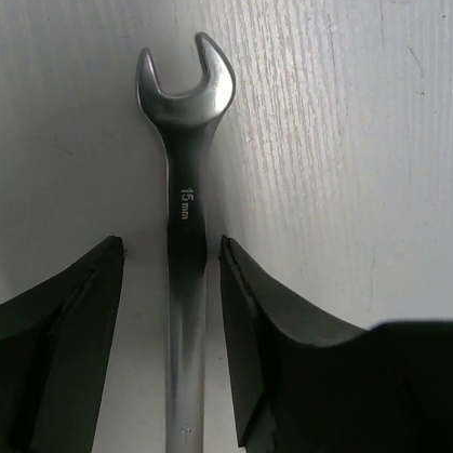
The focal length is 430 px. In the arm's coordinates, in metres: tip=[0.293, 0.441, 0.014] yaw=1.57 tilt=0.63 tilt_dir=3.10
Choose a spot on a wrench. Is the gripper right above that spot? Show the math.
Wrench: at (186, 118)
Spot straight below the gripper: (170, 247)
Gap right in the picture: about 0.005 m
Gap up in the picture: about 0.046 m
Picture right, in the arm's axes = (cos(yaw), sin(yaw)) = (cos(1.57), sin(1.57)) = (0.001, 1.000)
Picture up, in the arm's axes = (-sin(yaw), cos(yaw)) = (-1.000, 0.001)
Move = gap right * picture right + gap up * picture up = 0.005 * (0.001, 1.000) + 0.046 * (-1.000, 0.001) = (-0.046, 0.005) m
Target = tip + move = (0.293, 0.441) + (-0.046, 0.005) = (0.247, 0.446) m
Length of the move = sqrt((-0.046)^2 + 0.005^2) = 0.046 m
Lined up (within 0.02 m)? 0.046 >= 0.02, so no
